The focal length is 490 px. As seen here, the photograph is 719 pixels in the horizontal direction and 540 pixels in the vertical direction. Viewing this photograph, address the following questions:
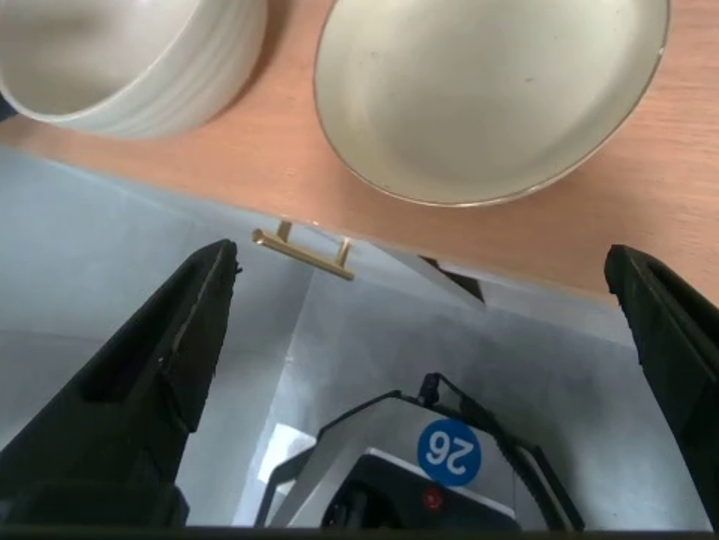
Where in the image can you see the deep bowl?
[122,60]

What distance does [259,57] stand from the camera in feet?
0.914

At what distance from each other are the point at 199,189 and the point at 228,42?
8.3 cm

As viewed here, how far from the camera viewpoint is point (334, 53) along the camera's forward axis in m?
0.232

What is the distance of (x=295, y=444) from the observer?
1068mm

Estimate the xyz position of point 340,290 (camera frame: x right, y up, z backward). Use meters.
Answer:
(-0.038, -0.044, -1.075)

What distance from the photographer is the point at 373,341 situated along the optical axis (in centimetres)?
102.3

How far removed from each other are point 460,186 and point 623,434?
794mm

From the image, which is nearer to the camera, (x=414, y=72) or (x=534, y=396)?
(x=414, y=72)

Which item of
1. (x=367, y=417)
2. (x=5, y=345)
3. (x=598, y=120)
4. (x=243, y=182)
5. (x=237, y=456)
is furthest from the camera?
(x=237, y=456)

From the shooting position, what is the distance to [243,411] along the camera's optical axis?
1037mm

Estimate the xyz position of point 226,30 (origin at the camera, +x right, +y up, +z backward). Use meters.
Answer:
(-0.058, 0.105, -0.218)

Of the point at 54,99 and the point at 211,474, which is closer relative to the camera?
the point at 54,99

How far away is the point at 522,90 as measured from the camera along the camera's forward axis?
210 mm

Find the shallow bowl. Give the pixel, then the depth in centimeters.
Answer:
(489,90), 21.6 centimeters

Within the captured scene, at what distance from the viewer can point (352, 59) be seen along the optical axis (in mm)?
240

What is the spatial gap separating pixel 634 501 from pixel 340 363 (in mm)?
593

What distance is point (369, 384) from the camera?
1017mm

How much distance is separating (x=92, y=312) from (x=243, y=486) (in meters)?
0.663
